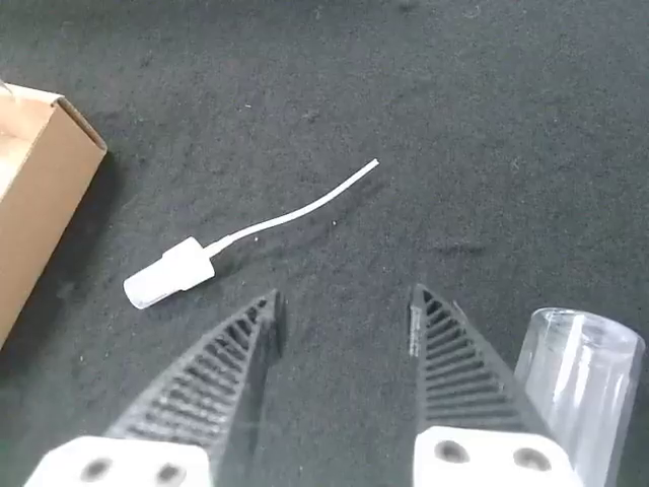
Relative to the camera, the spot at pixel x=311, y=183 sits at a depth of 279 millimeters.
The depth of the spot at pixel x=124, y=228 exceeds that of the spot at pixel x=166, y=415 by 191 millimeters.
In this photo, of the spot at pixel x=94, y=64 and the spot at pixel x=198, y=162, the one closer to the camera is the spot at pixel x=198, y=162.
Relative to the camera, the spot at pixel x=320, y=402 sits at a depth of 231 millimeters.
Relative to the camera, the spot at pixel x=413, y=238 sits at a depth of 257 millimeters.
